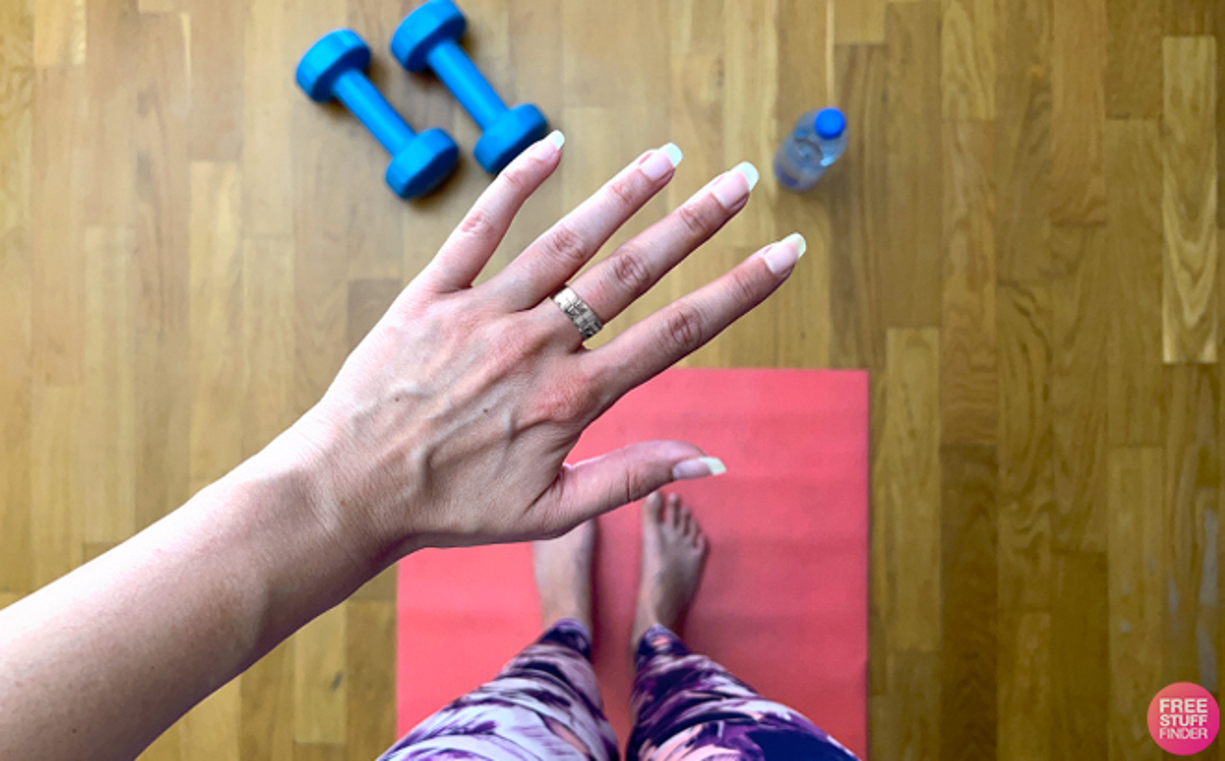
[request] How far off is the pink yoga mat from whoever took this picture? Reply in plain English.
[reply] About 103.2 centimeters from the camera.
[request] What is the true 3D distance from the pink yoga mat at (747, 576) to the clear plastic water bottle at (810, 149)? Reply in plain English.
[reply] I get 53.7 centimeters.
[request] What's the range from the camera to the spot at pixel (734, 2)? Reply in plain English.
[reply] Roughly 103.4 centimeters from the viewpoint.
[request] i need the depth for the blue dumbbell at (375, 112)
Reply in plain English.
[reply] About 98.2 centimeters from the camera.
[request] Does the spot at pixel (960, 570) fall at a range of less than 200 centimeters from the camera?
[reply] Yes
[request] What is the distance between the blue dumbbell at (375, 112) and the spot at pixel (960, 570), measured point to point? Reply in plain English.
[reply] approx 92.2 centimeters
